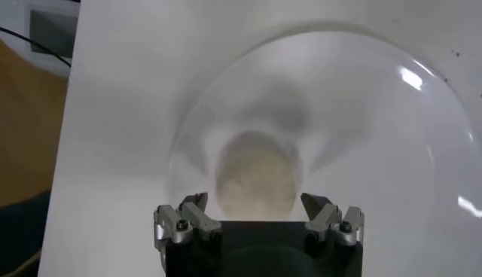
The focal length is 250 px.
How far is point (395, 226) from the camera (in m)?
0.267
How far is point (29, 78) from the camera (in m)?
1.006
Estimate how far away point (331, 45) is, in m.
0.239
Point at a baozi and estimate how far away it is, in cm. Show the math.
Pixel: (256, 177)
Opposite edges: (217, 183), (294, 183)
Apparent span = 294 - 217 = 77 px
Actual span ≈ 8.1 cm
Distance = focal length · actual span / apparent span = 250 · 8.1 / 77 = 26.3 cm
